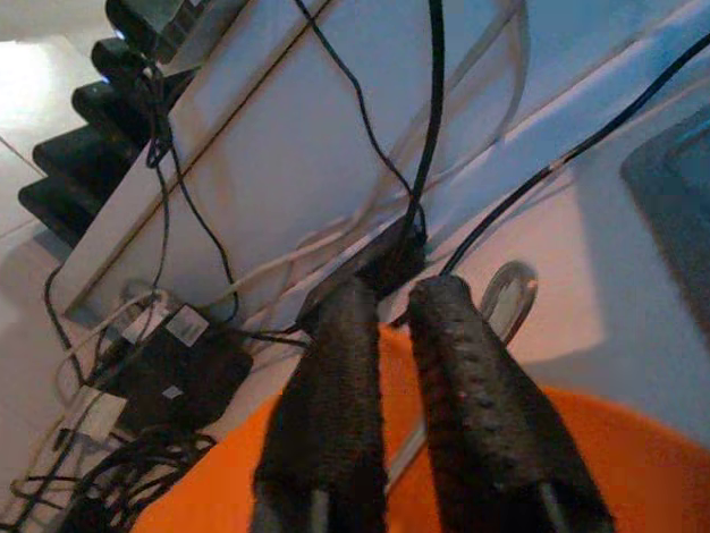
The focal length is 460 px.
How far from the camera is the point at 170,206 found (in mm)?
462

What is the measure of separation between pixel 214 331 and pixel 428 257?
25.8 cm

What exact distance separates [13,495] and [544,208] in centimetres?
60.2

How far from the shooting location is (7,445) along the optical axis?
20.28 inches

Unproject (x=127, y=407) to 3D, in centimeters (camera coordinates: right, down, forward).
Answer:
(-23.4, 14.5, 46.8)

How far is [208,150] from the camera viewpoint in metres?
0.404

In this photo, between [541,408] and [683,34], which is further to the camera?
[683,34]

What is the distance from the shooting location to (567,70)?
0.309 m

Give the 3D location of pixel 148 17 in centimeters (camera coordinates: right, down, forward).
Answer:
(-17.9, -21.5, 39.2)

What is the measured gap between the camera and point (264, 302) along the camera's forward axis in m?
0.497

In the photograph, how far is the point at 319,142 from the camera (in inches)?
14.55

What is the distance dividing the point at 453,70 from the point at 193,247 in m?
0.316

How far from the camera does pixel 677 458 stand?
11.9 centimetres

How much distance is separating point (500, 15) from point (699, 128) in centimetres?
13.6

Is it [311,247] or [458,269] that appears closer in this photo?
[458,269]

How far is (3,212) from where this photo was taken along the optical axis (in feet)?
2.014
